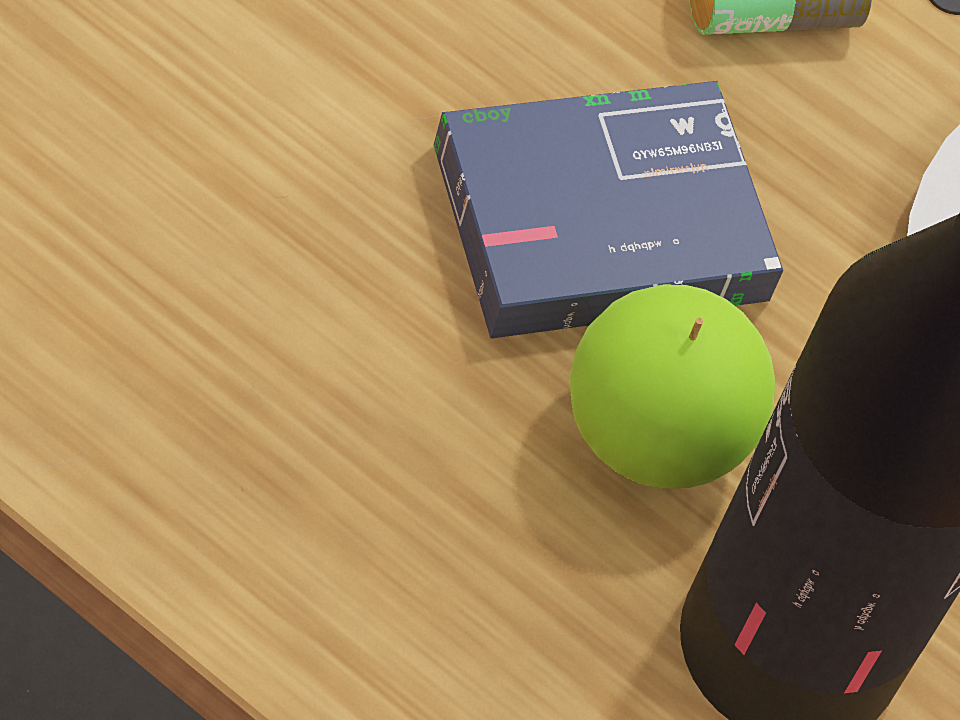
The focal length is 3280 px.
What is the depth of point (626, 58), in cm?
120.6
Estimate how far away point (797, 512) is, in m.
0.968
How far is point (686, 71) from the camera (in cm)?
120.8
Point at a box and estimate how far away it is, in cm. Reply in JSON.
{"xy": [603, 204], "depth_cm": 114.3}
